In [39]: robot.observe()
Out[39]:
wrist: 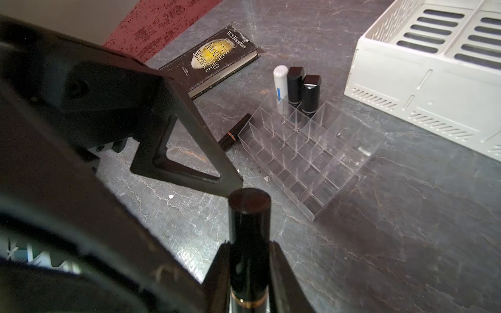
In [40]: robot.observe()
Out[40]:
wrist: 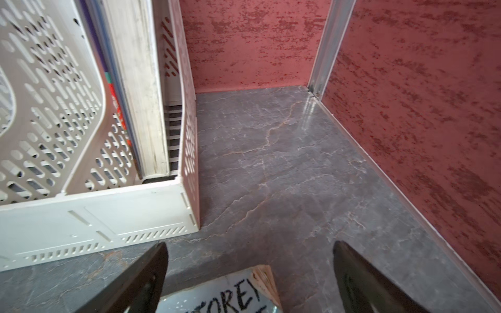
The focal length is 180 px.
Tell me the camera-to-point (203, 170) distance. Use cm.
25.7 cm

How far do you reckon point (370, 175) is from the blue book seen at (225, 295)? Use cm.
24.8 cm

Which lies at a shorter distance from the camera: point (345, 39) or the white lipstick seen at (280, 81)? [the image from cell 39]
The white lipstick seen at (280, 81)

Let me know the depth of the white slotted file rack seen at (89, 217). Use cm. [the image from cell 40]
14.0 cm

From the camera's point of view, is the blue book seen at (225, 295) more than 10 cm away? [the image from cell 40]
Yep

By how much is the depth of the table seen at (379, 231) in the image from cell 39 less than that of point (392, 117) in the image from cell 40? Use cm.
10.4 cm

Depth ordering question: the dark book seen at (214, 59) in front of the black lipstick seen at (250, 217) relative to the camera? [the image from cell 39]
Nope

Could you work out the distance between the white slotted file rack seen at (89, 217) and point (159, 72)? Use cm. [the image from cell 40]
12.4 cm

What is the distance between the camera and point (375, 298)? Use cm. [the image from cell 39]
17.5 cm

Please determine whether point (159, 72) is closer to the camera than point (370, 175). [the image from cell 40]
Yep

